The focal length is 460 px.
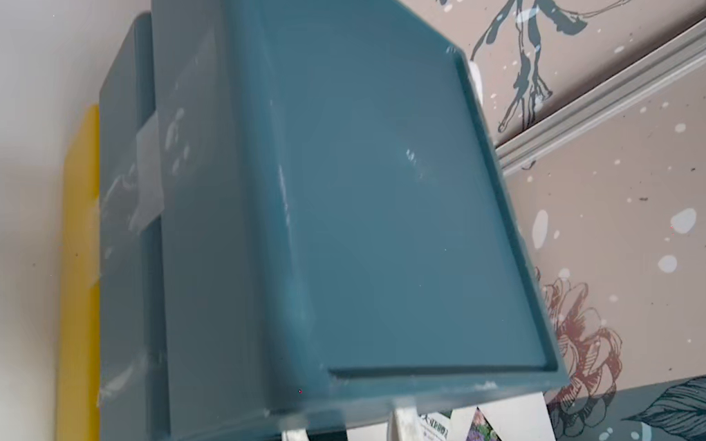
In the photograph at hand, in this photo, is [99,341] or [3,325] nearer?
[99,341]

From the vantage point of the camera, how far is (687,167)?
75.8 centimetres

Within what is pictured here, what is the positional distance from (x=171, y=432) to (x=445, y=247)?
0.135 m

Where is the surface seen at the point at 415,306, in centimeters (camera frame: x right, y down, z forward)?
(2.3, 3.2, 17.9)

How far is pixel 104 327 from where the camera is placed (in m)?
0.209

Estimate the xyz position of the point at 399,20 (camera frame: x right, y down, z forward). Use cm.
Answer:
(2.3, -10.0, 27.5)

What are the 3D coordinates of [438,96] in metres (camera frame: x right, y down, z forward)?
(0.045, -0.062, 0.277)

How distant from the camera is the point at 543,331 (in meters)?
0.248

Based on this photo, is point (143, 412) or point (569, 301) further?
point (569, 301)

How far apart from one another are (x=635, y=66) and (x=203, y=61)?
82.5cm

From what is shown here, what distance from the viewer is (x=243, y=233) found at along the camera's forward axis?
14.3 centimetres

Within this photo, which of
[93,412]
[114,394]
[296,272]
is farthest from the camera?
[93,412]

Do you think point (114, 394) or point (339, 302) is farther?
point (114, 394)

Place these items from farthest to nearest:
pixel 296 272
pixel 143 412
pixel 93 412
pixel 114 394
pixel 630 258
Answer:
1. pixel 630 258
2. pixel 93 412
3. pixel 114 394
4. pixel 143 412
5. pixel 296 272

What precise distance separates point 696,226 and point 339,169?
74.2 centimetres

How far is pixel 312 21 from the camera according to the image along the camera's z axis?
206 mm

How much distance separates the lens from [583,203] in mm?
845

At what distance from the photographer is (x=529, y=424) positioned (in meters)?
0.661

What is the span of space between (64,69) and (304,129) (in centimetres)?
30.1

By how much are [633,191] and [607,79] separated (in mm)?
182

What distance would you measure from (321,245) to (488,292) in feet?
0.355

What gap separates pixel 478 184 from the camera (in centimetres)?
27.1

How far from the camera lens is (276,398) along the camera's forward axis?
0.119m
